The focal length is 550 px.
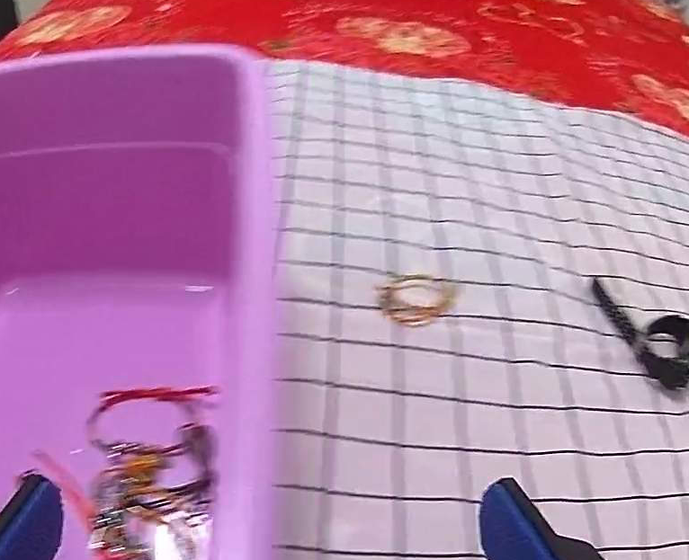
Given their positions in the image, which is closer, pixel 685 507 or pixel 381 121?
pixel 685 507

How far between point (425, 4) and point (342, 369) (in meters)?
0.901

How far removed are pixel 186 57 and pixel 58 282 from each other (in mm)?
214

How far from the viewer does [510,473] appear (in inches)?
13.93

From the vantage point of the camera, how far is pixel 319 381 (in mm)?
380

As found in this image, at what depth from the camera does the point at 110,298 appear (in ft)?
1.311

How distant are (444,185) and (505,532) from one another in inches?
19.52

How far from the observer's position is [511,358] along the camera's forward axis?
42.2cm

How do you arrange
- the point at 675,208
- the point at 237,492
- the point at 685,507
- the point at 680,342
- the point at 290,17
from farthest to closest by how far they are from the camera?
the point at 290,17 → the point at 675,208 → the point at 680,342 → the point at 685,507 → the point at 237,492

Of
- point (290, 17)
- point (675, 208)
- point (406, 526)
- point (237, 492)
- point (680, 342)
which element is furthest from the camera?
point (290, 17)

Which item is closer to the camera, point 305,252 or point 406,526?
point 406,526

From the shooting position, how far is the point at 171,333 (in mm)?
386

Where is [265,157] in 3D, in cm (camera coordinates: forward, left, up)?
(23.4, 3.3, 5.3)

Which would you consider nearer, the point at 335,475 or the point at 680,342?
the point at 335,475

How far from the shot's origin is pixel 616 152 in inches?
27.50

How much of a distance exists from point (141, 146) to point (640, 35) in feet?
4.535

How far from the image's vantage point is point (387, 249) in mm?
483

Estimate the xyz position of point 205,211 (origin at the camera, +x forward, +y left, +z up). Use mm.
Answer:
(377, 96, 49)

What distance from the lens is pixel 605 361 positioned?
43.5 centimetres

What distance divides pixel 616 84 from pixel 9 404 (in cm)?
105.0

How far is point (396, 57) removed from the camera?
0.796 metres

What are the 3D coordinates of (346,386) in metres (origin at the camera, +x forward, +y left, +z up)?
(0.381, -0.002, -0.074)

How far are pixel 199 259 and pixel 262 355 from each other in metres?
0.258
